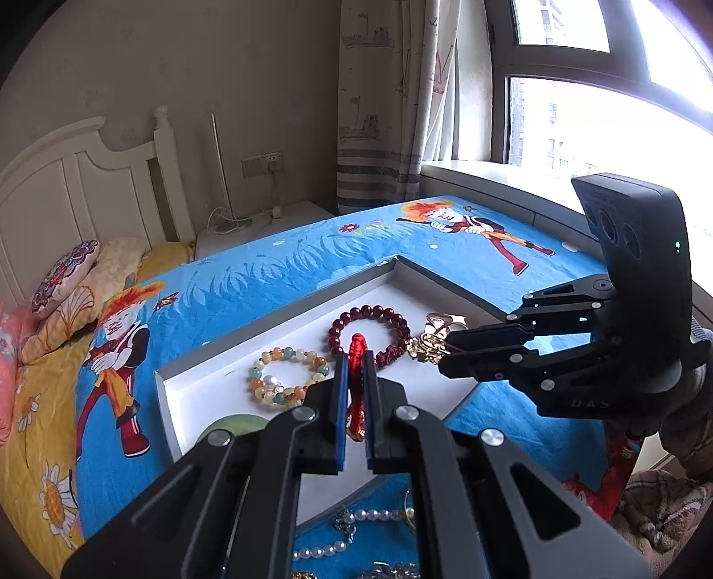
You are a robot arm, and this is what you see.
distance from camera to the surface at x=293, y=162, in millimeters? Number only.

1070

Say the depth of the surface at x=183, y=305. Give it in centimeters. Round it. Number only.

32

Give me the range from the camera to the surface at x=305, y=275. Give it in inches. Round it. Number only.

14

